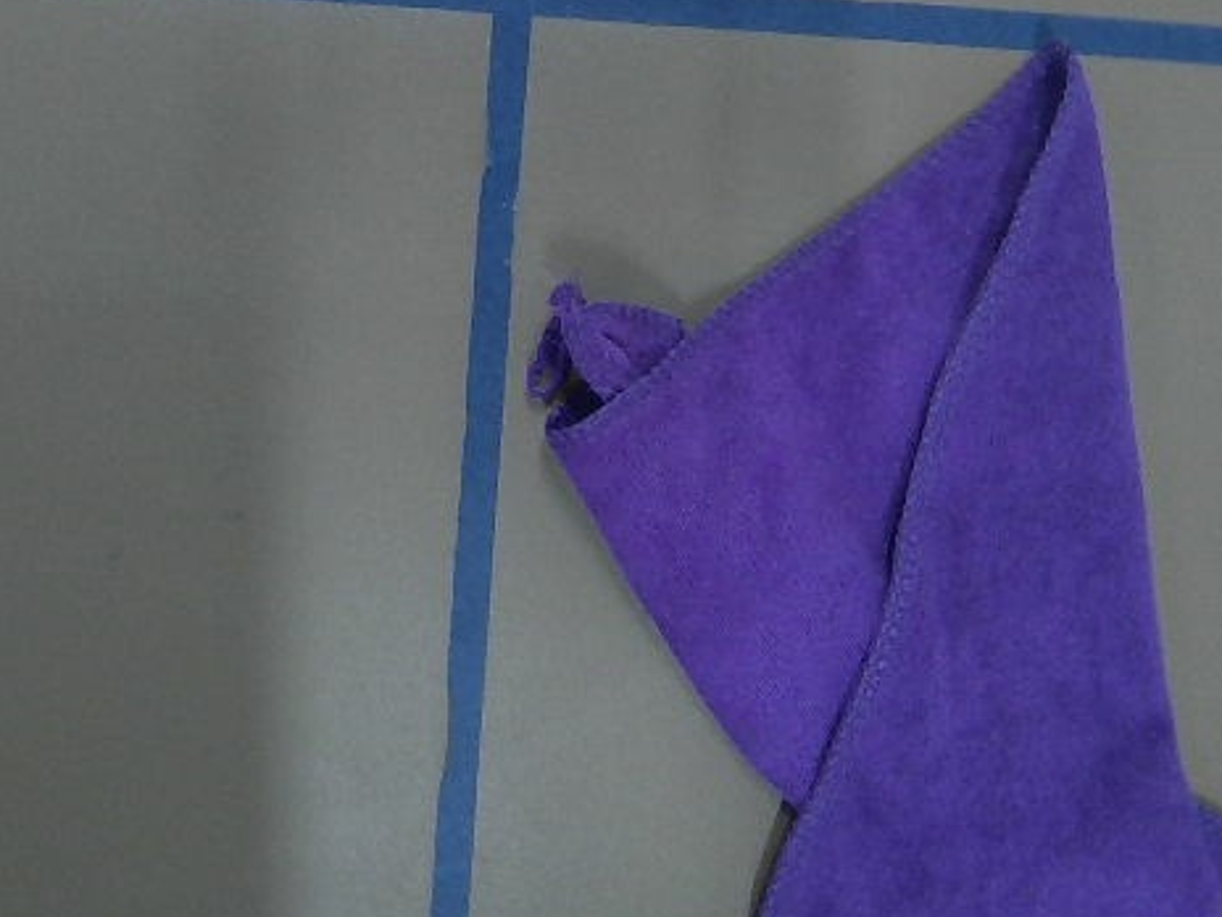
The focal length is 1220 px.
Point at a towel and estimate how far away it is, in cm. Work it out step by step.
Location: (862, 491)
Edges: (664, 636), (1144, 506)
Span in the image = sqrt((1144 - 664)**2 + (636 - 506)**2) = 497 px
Physical span ~ 12.9 cm
Depth = focal length * physical span / span in the image = 1220 * 12.9 / 497 = 31.7 cm
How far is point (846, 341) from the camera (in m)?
0.308
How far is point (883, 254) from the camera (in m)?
0.307
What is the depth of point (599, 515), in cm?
29.8
